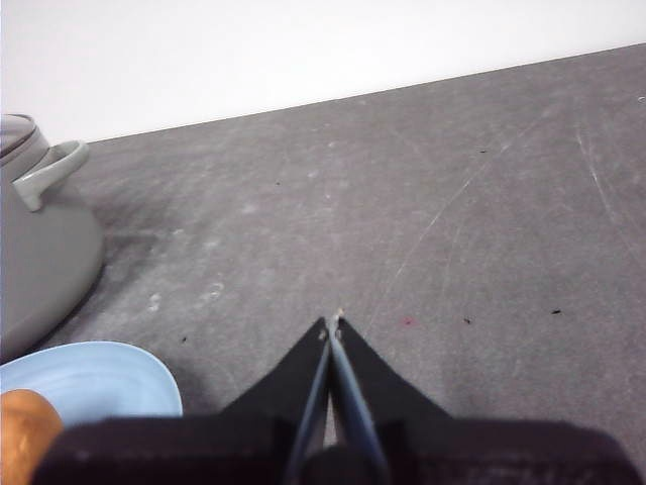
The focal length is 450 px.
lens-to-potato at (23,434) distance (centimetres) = 21.3
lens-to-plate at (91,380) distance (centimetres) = 29.7
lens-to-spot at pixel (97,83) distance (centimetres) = 74.7
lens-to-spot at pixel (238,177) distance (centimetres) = 54.9
